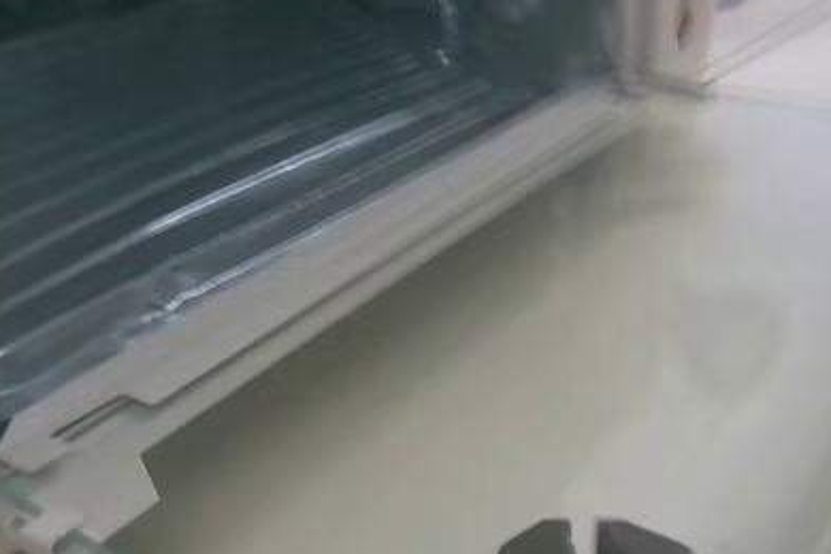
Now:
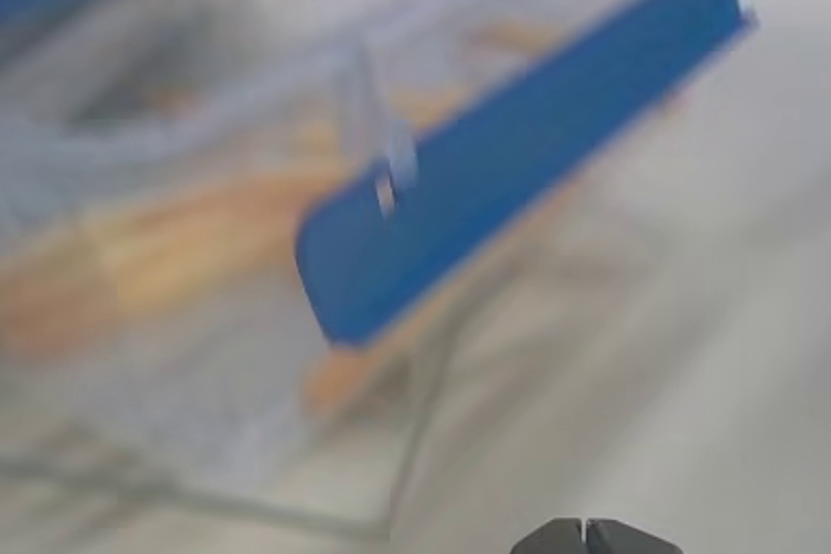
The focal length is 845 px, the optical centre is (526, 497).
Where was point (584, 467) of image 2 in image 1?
out of view
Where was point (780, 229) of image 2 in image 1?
out of view
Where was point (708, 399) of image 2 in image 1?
out of view
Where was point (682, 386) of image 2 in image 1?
out of view
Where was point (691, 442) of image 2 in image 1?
out of view
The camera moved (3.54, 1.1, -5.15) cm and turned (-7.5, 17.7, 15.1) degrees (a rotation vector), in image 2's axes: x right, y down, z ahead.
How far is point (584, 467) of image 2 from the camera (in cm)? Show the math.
Match in image 1: out of view, so can't triangulate
Estimated depth ~ 20.4 cm
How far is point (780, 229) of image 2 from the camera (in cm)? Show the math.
Match in image 1: out of view, so can't triangulate
Estimated depth ~ 26.9 cm
